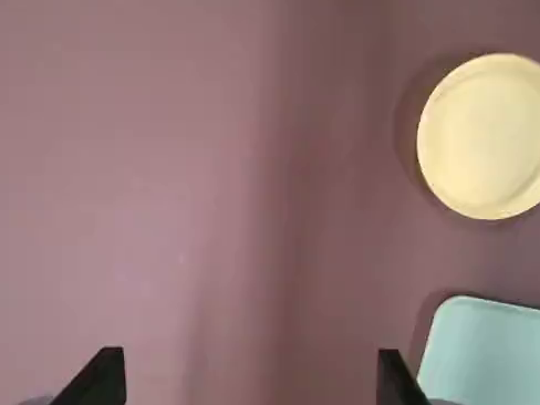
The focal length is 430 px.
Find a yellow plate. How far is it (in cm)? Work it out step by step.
Position in the image: (497, 122)
Edges: (458, 212), (534, 60)
Apparent size = sqrt((534 - 458)^2 + (212 - 60)^2) = 170 px
Real size: about 18.7 cm
Depth = focal length * real size / apparent size = 430 * 18.7 / 170 = 47.3 cm
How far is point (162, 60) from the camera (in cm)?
47.2
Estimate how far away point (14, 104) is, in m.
0.47
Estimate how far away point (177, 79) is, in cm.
47.6
